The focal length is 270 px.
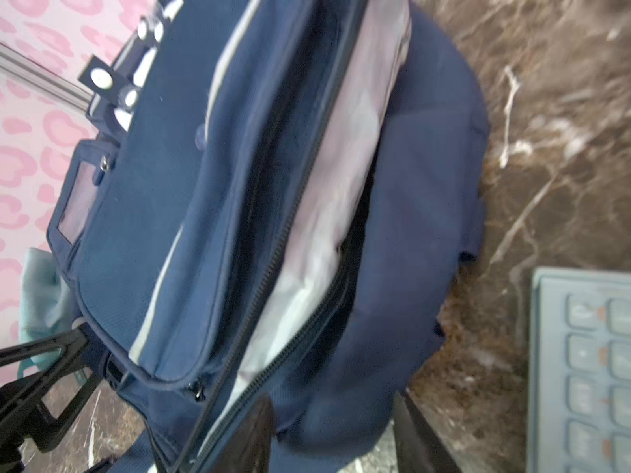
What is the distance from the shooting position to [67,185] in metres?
0.323

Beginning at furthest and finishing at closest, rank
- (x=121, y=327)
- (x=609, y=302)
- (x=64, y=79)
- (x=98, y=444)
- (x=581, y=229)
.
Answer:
(x=64, y=79) > (x=98, y=444) > (x=121, y=327) > (x=581, y=229) > (x=609, y=302)

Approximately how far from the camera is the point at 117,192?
0.629 feet

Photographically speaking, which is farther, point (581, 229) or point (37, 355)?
point (37, 355)

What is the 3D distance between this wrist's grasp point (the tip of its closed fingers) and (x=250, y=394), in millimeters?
28

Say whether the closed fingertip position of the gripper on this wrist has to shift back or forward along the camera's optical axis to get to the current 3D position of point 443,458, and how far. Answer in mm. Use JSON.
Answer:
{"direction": "back", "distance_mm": 34}

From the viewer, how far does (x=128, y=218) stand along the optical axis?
0.593 ft

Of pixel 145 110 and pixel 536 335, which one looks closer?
pixel 536 335

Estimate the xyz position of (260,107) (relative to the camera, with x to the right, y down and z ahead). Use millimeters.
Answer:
(-19, -43, 96)

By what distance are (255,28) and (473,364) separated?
6.52 inches

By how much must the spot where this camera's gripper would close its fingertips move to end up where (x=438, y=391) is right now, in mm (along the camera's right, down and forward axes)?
(54, 18, 28)

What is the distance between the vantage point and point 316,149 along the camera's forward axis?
0.092 metres

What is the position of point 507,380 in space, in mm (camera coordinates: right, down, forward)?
(82, 58, 108)

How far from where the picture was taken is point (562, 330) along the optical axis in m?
0.091

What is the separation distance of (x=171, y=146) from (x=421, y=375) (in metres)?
0.179

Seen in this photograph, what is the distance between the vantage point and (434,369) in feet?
0.411

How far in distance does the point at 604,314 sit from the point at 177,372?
0.171m

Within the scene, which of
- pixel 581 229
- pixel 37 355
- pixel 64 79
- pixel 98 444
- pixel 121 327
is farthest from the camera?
pixel 64 79

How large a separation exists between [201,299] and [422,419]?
96 millimetres

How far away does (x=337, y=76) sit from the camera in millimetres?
89

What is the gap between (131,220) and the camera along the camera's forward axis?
0.586 feet

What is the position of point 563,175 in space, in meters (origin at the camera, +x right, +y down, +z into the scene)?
(0.112, -0.026, 0.114)

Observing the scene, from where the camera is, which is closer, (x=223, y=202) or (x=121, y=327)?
(x=223, y=202)

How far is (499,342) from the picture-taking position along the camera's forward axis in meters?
0.113

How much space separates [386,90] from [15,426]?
0.307 metres

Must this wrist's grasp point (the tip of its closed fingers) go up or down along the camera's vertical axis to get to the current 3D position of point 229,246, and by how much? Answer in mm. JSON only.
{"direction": "up", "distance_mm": 47}

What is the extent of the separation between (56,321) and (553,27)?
0.518 metres
